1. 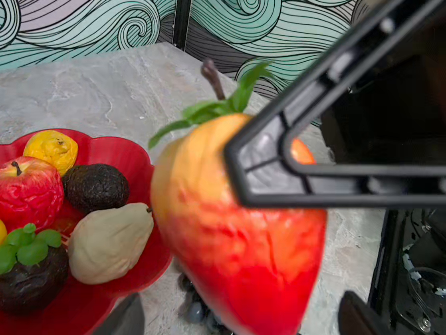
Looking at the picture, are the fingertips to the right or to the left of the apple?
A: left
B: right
B
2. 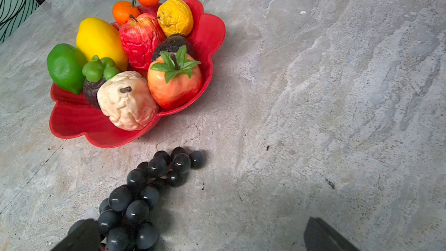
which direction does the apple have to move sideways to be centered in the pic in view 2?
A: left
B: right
B
